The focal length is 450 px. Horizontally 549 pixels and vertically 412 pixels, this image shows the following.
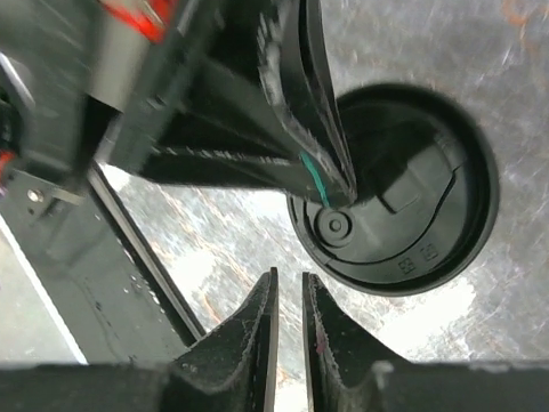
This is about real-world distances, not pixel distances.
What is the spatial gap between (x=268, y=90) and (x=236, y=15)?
16 millimetres

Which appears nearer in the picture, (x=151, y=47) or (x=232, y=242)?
(x=151, y=47)

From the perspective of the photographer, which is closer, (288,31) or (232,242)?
(288,31)

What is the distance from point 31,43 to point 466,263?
14.9 centimetres

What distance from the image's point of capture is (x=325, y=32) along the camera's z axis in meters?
0.28

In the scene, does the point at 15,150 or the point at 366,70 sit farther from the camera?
the point at 15,150

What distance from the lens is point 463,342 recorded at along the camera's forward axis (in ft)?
0.86

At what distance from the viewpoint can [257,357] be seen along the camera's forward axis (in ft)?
0.27

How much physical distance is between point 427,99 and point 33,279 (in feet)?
1.39

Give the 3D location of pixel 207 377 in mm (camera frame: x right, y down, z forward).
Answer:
(-11, 27, 70)

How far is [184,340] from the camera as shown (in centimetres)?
36.8

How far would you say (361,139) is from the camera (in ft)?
0.56

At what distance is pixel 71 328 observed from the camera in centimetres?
43.1

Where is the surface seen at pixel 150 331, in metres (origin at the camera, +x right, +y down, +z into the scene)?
(-0.106, 0.108, 0.384)

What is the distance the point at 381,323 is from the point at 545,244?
108 millimetres

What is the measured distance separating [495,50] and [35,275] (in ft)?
1.44

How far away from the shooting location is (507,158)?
24.0cm

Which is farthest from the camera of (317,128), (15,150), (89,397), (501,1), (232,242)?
(15,150)

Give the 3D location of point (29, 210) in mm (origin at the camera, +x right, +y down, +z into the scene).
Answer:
(-233, 5, 433)

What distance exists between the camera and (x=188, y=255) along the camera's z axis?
35.5 centimetres

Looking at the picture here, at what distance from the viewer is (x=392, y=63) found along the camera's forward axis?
26.5 cm

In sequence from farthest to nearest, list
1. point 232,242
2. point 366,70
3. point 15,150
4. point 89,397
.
1. point 15,150
2. point 232,242
3. point 366,70
4. point 89,397

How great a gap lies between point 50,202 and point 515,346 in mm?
392
